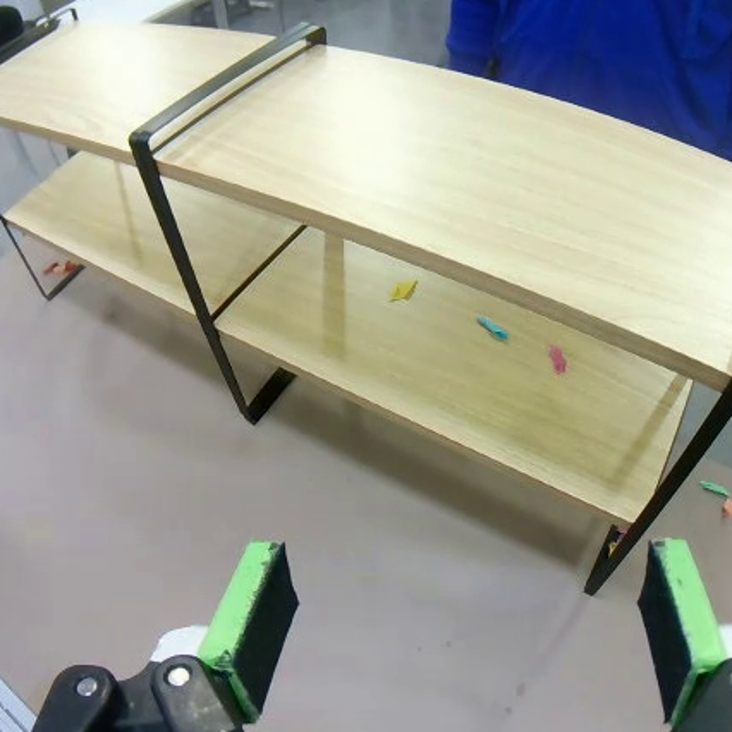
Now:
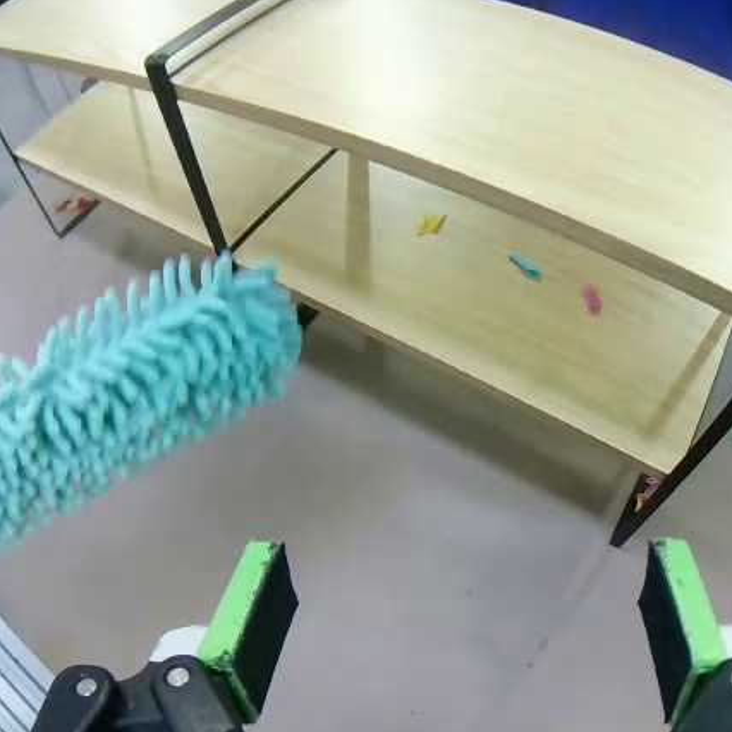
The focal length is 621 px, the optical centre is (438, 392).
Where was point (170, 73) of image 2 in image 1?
[153, 149]
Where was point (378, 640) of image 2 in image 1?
[362, 689]
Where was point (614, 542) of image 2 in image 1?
[588, 590]
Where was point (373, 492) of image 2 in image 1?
[354, 548]
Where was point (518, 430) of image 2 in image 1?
[492, 485]
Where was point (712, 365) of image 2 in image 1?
[674, 416]
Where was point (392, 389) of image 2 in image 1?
[370, 448]
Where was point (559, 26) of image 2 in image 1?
[518, 98]
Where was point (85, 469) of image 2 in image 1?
moved
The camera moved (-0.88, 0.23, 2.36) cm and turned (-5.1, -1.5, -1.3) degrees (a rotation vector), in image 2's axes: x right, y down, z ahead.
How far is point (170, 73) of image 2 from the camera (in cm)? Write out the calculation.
Same point in image 1: (153, 149)
Lens distortion: too large to triangulate
Estimated depth: about 34.3 cm
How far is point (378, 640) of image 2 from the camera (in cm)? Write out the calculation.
Same point in image 1: (362, 689)
Lens distortion: too large to triangulate
Estimated depth: about 50.1 cm
